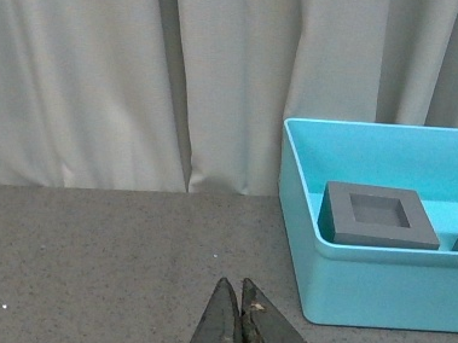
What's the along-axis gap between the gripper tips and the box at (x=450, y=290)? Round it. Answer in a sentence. Along where the gripper points, the separation between its tips and the box at (x=450, y=290) is 23 centimetres.
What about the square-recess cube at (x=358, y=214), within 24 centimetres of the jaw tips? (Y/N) N
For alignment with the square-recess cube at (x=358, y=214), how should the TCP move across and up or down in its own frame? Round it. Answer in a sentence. The sideways and vertical offset from the gripper's axis to the square-recess cube at (x=358, y=214) is 16 centimetres to the right and 17 centimetres down.
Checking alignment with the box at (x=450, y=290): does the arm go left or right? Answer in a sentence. To reach the box at (x=450, y=290), the hand has to go right.
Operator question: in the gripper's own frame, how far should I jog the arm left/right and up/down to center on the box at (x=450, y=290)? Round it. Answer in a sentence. In the end effector's frame, pointing the fingers straight at the box at (x=450, y=290) calls for a shift of 22 centimetres to the right and 20 centimetres down.
